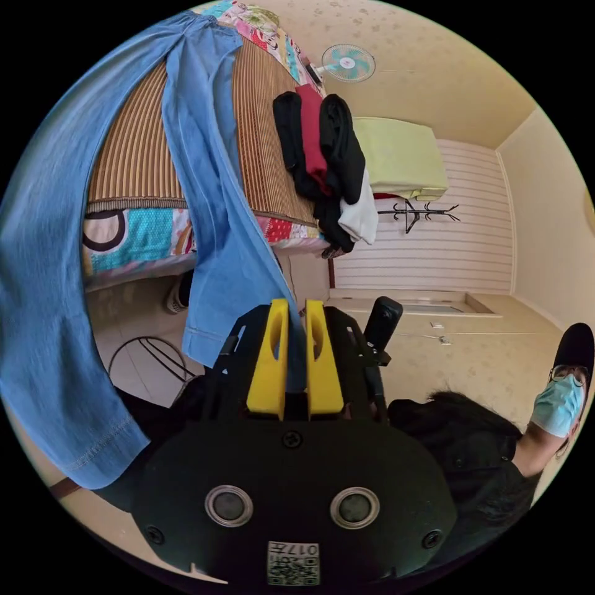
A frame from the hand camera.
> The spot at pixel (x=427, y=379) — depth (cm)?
About 75.5cm from the camera.
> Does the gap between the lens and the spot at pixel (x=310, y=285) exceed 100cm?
yep
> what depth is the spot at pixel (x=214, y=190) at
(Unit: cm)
About 21.4cm.
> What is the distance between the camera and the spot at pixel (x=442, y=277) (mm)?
Roughly 2079mm from the viewpoint.
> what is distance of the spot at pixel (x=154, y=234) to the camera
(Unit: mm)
Maybe 173mm.
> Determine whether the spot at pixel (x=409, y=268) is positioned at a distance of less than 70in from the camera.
nope
